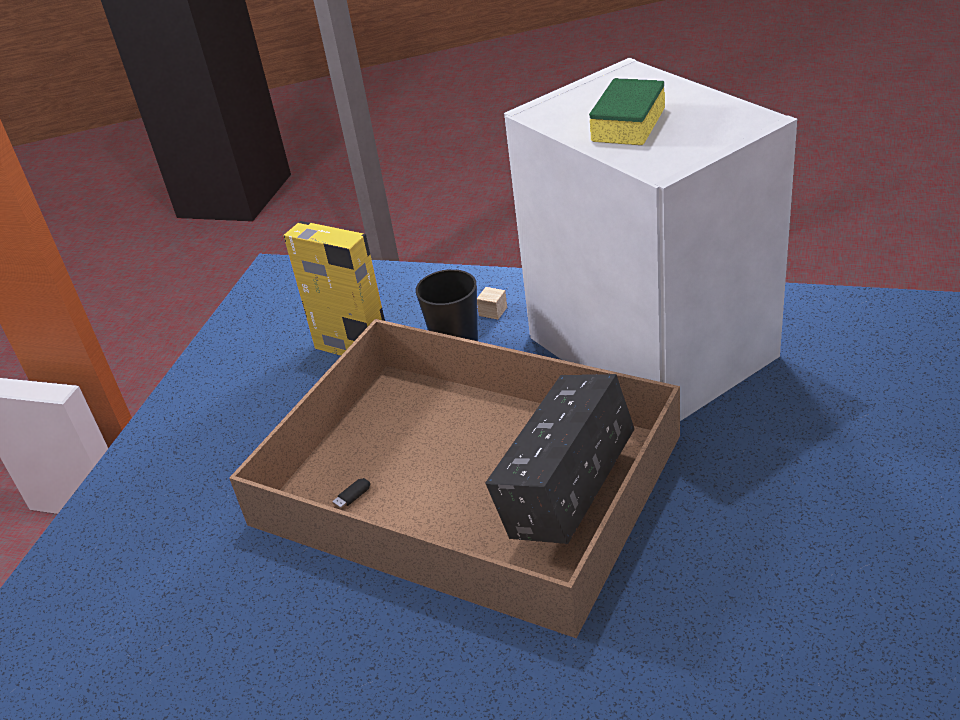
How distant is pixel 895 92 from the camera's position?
12.121 ft

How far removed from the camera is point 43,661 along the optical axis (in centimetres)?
105.0

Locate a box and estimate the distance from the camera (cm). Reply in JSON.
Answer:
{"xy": [334, 283], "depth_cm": 130.4}

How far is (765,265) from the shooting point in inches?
46.08

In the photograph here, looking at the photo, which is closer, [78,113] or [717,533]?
[717,533]

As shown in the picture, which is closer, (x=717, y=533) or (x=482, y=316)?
(x=717, y=533)

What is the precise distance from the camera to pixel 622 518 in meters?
1.050

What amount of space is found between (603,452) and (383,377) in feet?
1.185

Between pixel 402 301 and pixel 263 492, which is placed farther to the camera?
pixel 402 301

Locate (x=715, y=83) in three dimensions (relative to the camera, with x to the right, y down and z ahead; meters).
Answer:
(0.889, -1.044, 3.927)

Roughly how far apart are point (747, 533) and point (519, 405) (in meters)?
0.323

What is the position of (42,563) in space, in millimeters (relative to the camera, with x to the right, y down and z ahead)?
(-486, 226, 1157)

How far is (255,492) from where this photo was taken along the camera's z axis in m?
1.110

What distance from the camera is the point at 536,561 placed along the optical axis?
106.9 cm

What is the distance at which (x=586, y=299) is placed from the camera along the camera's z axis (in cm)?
121.0

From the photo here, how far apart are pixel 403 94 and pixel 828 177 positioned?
5.723 ft

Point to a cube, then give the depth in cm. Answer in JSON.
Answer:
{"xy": [491, 303], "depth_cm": 139.6}

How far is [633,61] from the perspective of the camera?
4.087ft

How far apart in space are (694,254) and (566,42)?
355.1 cm
